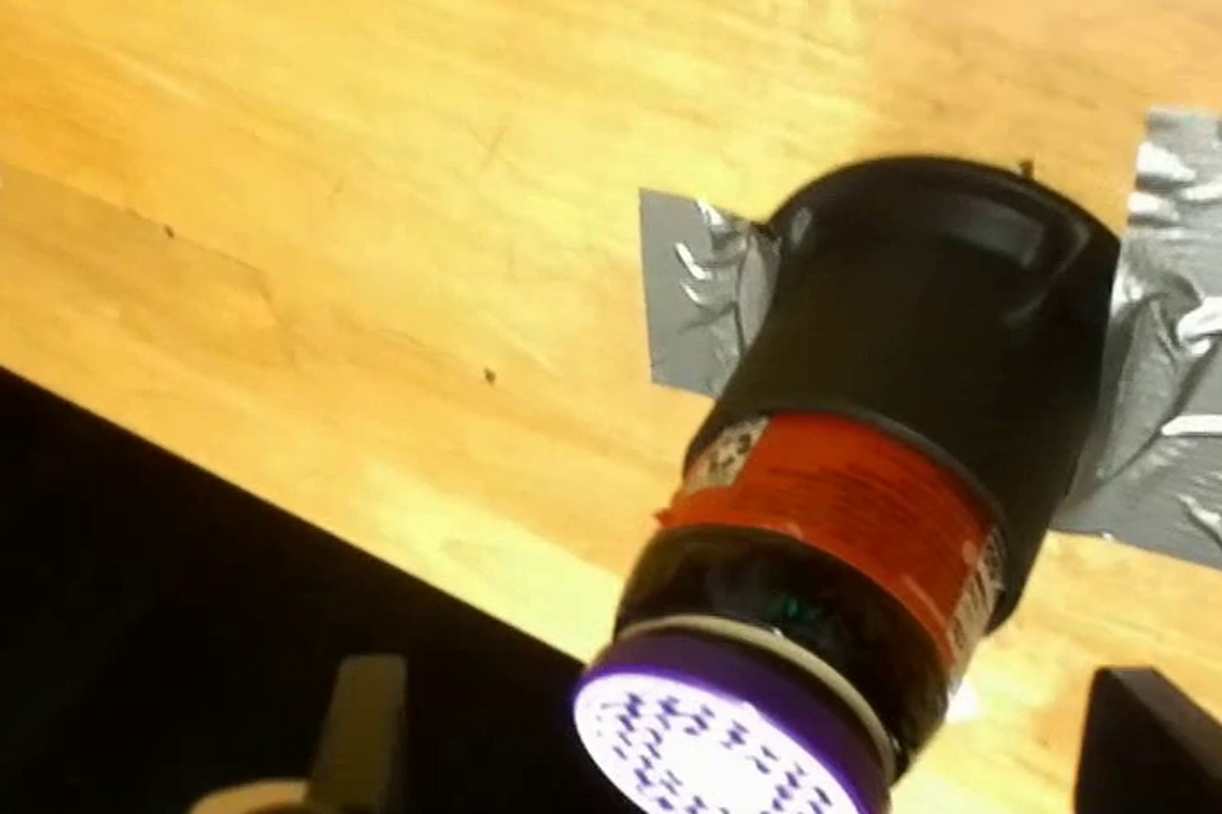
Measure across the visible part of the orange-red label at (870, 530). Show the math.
Actual span: about 6.8 cm
Opposite edges: (706, 446), (995, 594)
Span in pixels = sqrt((995 - 706)^2 + (594 - 446)^2) = 325 px
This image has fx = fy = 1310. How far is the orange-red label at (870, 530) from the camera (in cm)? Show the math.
Distance from the camera = focal length * actual span / span in pixels = 1310 * 6.8 / 325 = 27.4 cm
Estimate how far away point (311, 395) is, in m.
0.53
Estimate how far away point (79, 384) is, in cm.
64.0
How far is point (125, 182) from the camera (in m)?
0.48
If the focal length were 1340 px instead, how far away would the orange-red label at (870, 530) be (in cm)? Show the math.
Distance from the camera = focal length * actual span / span in pixels = 1340 * 6.8 / 325 = 28.0 cm
